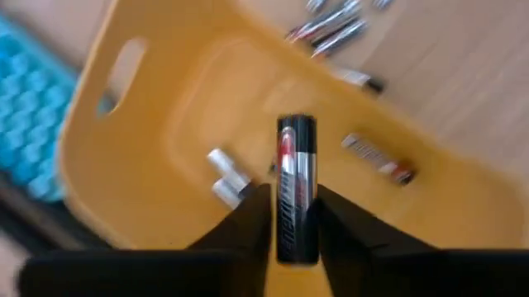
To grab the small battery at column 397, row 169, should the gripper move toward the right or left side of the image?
Right
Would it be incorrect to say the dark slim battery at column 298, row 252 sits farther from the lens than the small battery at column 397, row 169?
Yes
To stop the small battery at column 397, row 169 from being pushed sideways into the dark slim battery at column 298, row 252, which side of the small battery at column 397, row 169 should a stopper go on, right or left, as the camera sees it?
Left
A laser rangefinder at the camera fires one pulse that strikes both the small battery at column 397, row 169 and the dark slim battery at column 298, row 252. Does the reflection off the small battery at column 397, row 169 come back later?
Yes
